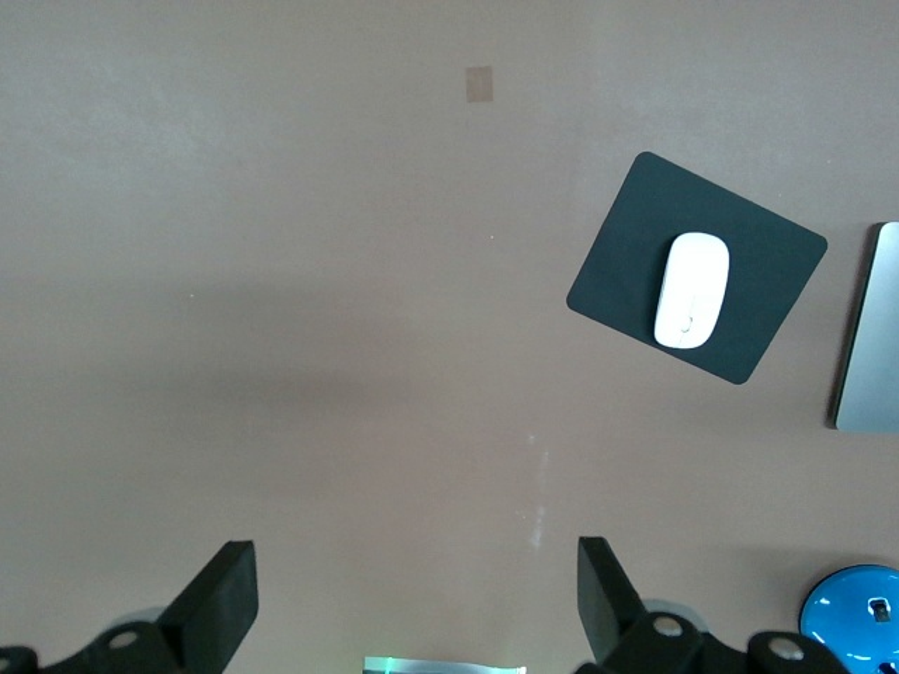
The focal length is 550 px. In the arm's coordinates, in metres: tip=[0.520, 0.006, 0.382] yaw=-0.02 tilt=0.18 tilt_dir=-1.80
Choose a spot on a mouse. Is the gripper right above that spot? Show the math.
Mouse: pixel (694, 284)
Going straight down, the gripper lands at: (457, 303)
Offset right in the picture ≈ 0.223 m
Offset up in the picture ≈ 0.020 m
Picture right, in the arm's axes = (cos(yaw), sin(yaw)) = (cos(-0.02), sin(-0.02)) = (1.000, -0.020)
Picture up, in the arm's axes = (-sin(yaw), cos(yaw)) = (0.020, 1.000)
Move = offset right * picture right + offset up * picture up = 0.223 * (1.000, -0.020) + 0.020 * (0.020, 1.000) = (0.223, 0.016) m
Target = tip + move = (0.520, 0.006) + (0.223, 0.016) = (0.743, 0.022) m
Length of the move = sqrt(0.223^2 + 0.016^2) = 0.224 m
Lined up (within 0.02 m)? 0.224 >= 0.02, so no
